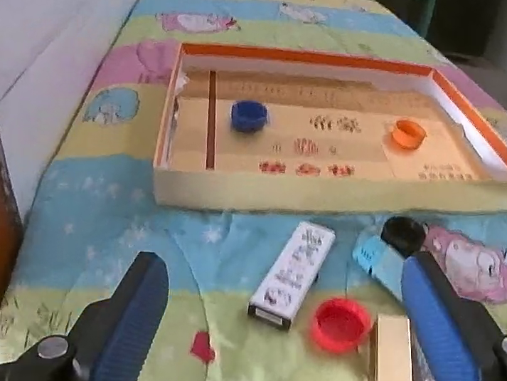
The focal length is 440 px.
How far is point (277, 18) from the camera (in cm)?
68.3
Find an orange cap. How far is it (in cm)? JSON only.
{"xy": [409, 135], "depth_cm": 38.3}
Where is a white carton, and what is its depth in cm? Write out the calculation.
Position in the image: (292, 278)
Opposite edges: (274, 263), (312, 284)
Apparent size = √((312 - 274)² + (284 - 263)²) = 43 px
True size ≈ 2.5 cm
Depth = focal length · true size / apparent size = 440 · 2.5 / 43 = 25.6 cm
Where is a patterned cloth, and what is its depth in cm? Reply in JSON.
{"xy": [164, 217], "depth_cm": 27.2}
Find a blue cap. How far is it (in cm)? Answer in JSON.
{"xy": [249, 115], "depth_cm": 36.7}
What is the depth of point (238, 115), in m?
0.36
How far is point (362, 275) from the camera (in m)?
0.26
